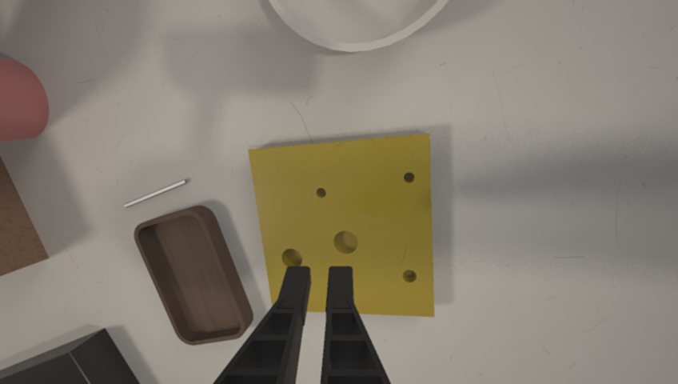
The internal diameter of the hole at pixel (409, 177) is 0.5 centimeters.
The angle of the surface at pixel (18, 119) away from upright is 7 degrees.
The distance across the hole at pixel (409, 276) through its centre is 0.7 centimeters.
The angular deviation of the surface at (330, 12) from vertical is 59 degrees.
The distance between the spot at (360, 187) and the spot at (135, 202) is 15.0 centimeters.
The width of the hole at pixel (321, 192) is 0.5 centimeters.
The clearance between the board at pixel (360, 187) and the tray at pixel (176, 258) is 2.2 centimeters.
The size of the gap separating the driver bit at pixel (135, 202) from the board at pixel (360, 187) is 5.0 centimeters.
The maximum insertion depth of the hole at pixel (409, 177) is 0.5 centimeters.
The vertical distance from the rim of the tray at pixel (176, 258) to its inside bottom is 0.8 centimeters.
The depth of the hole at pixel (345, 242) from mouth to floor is 0.5 centimeters.
